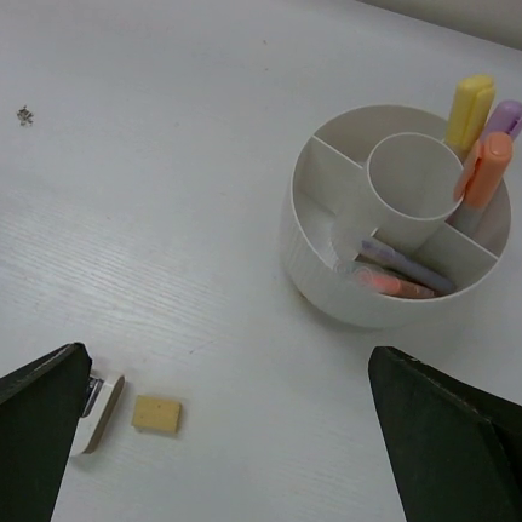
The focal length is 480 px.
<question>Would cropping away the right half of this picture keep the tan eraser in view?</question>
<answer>yes</answer>
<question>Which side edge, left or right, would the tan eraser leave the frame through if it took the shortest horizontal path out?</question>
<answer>left</answer>
